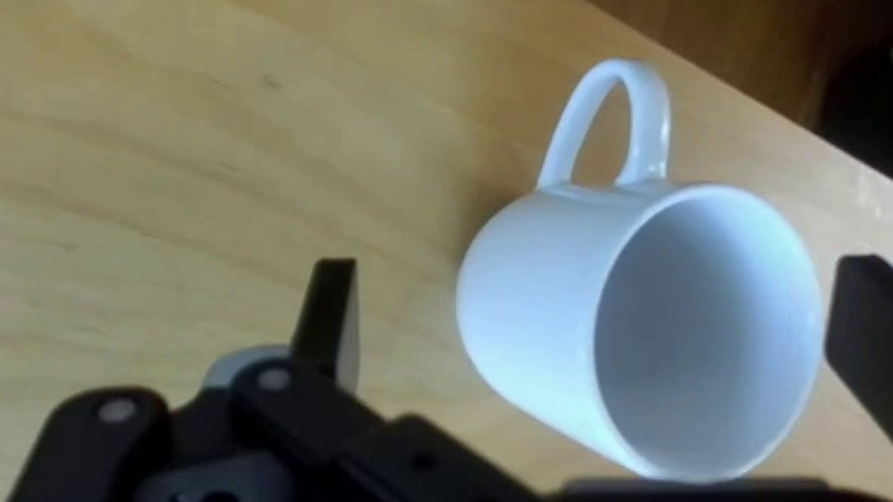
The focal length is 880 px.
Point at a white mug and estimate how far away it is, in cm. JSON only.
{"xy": [637, 296], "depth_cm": 31.3}
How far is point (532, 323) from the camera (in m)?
0.264
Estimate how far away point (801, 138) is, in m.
0.376
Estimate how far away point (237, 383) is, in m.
0.114
